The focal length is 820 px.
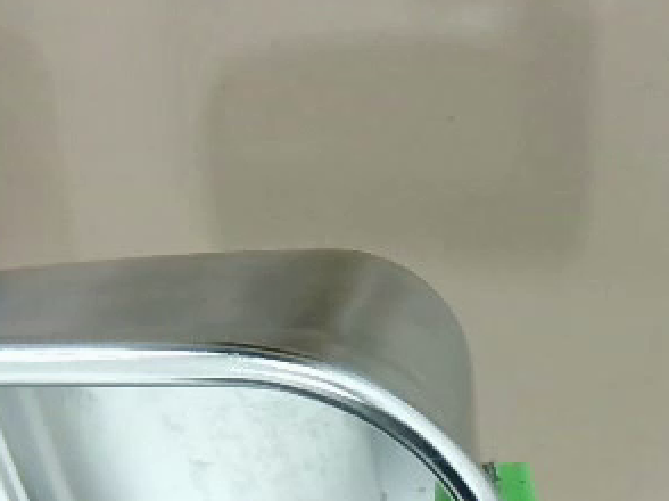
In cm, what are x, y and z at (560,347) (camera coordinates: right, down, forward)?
(10.0, 4.2, 35.6)

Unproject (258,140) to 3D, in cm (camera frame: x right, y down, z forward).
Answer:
(-3.4, -4.8, 35.8)

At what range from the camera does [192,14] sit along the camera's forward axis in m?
0.348

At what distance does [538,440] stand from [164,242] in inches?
7.77

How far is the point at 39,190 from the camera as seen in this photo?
1.280ft

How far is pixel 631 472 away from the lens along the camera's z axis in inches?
14.42

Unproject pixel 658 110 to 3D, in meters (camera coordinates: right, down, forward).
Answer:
(0.130, -0.059, 0.316)

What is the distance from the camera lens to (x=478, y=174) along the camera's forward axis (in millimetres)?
341

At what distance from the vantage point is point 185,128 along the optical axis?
1.194 feet

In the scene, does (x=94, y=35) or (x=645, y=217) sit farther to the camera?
(x=94, y=35)

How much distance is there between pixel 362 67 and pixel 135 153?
11.2 centimetres

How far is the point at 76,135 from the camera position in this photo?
37.7 centimetres

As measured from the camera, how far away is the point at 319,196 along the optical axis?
1.181ft

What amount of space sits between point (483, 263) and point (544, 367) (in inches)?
2.23

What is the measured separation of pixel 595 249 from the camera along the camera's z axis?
339mm

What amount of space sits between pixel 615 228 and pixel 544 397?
0.280ft

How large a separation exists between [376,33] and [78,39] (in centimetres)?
13.8

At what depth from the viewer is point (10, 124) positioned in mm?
383

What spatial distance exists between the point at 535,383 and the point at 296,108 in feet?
0.531
